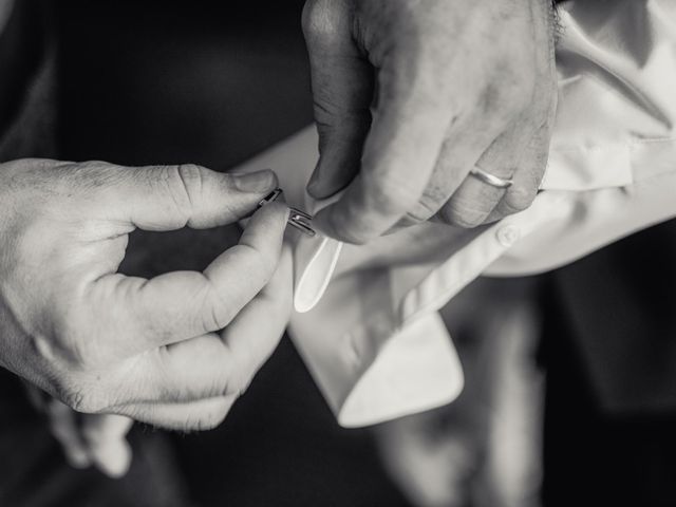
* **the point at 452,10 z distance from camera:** 337 millimeters.
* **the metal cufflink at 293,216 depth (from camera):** 399 millimeters.
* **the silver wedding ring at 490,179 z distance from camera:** 360 millimeters.
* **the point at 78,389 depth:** 383 millimeters.
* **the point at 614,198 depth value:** 405 millimeters.
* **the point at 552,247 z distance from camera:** 424 millimeters.
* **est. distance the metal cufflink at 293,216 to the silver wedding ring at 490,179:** 81 millimeters.
